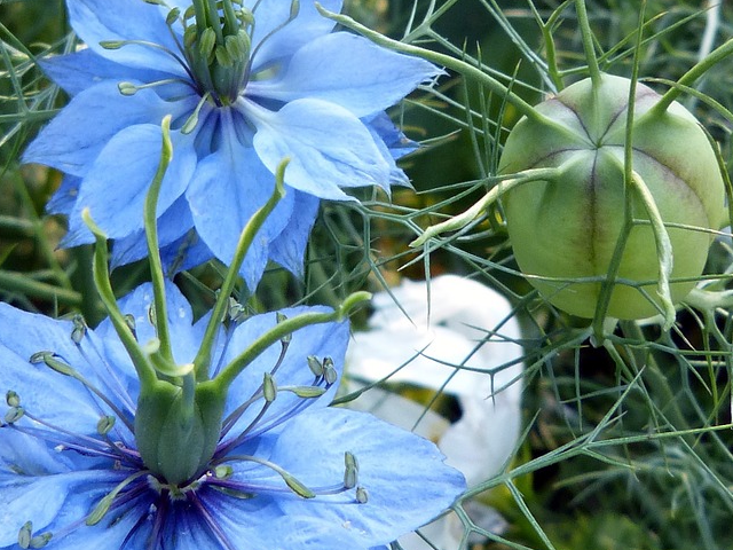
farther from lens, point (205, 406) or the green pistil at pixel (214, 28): The green pistil at pixel (214, 28).
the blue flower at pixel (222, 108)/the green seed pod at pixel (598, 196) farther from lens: The blue flower.
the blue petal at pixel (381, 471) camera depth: 0.144 meters.
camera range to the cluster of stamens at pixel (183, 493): 0.147 meters.
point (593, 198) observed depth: 0.145 meters.
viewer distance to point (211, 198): 0.157 meters.
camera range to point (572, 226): 0.146 meters.
